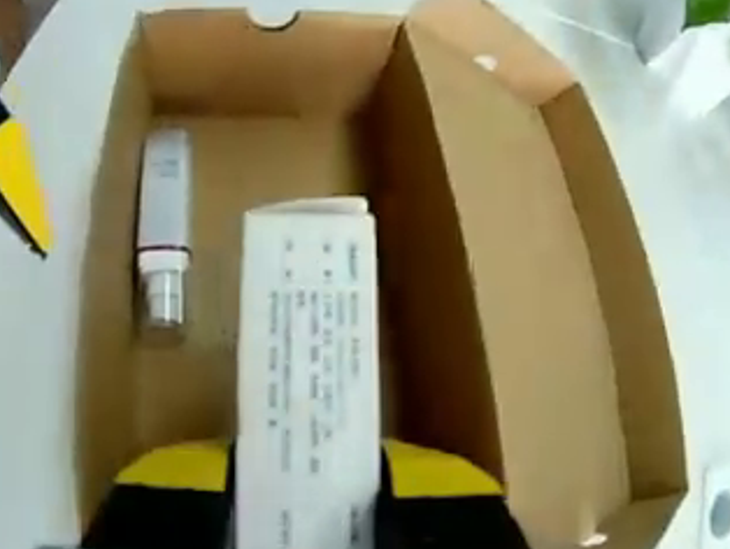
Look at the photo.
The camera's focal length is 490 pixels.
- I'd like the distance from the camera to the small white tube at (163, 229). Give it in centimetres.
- ~23.8 cm.
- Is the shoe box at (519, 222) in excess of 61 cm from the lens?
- No.
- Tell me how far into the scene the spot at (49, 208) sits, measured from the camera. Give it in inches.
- ~10.1 in.
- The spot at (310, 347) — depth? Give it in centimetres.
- ~9.5 cm.
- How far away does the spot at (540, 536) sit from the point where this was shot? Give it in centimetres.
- ~17.7 cm.
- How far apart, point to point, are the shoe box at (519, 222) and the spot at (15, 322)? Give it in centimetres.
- ~28.7 cm.
